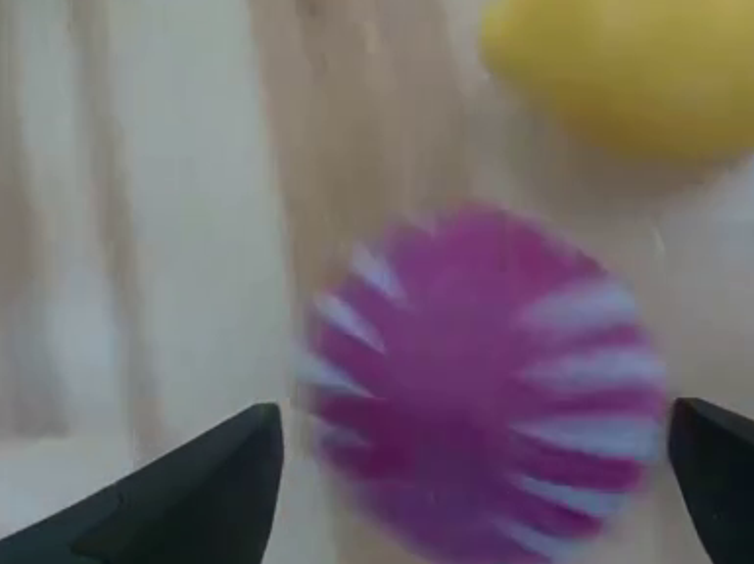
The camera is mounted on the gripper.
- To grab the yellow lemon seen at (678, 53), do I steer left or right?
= right
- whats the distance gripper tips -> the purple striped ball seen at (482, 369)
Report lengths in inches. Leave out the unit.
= 0.8
